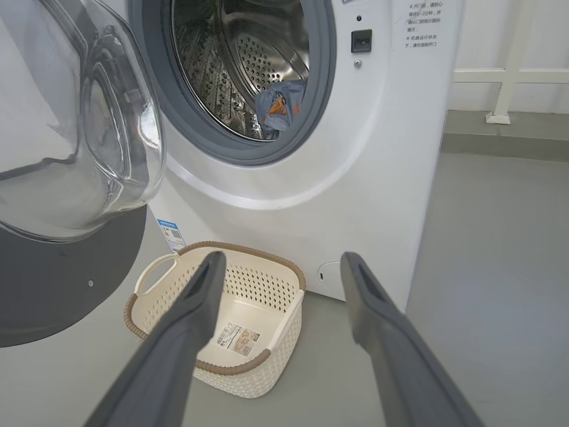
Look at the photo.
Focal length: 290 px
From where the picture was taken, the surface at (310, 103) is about 36.7 centimetres away.
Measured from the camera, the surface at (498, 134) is 93.2 centimetres away.
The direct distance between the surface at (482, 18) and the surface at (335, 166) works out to 85.9 centimetres.
